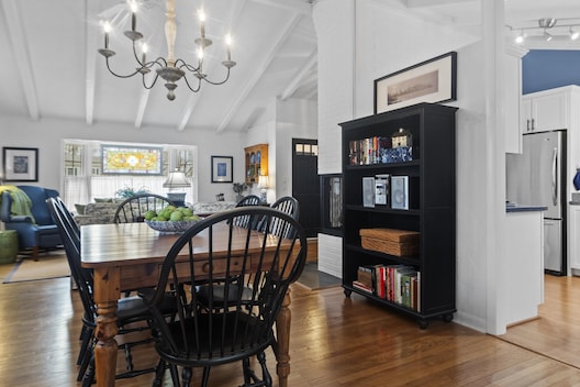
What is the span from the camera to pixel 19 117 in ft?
24.4

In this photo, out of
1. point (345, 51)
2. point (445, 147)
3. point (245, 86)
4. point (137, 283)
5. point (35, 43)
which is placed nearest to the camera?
point (137, 283)

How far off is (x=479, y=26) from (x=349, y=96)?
1.58 meters

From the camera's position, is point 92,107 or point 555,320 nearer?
point 555,320

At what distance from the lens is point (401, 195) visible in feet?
10.3

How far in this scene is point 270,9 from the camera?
540 centimetres

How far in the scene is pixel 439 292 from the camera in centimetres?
291

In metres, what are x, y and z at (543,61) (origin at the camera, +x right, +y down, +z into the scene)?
(3.56, -1.86, 5.10)

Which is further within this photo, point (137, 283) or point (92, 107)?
point (92, 107)

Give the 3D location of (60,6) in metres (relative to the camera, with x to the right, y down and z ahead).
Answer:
(-2.91, -2.39, 4.94)

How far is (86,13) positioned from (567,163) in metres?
6.40

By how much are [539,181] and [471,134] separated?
95.3 inches

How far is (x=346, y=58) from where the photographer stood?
169 inches

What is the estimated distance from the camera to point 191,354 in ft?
4.85

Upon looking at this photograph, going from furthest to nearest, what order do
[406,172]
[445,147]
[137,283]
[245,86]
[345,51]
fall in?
[245,86], [345,51], [406,172], [445,147], [137,283]

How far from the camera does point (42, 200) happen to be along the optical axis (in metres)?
6.81

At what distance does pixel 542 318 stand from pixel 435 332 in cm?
101

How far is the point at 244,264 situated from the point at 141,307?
88 centimetres

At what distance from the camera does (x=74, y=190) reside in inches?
311

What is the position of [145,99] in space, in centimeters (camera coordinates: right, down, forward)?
(-266, -175, 715)

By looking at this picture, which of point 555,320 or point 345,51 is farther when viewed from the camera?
point 345,51

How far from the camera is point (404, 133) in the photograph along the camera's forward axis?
3218 mm

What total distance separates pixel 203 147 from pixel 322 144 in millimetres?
5046
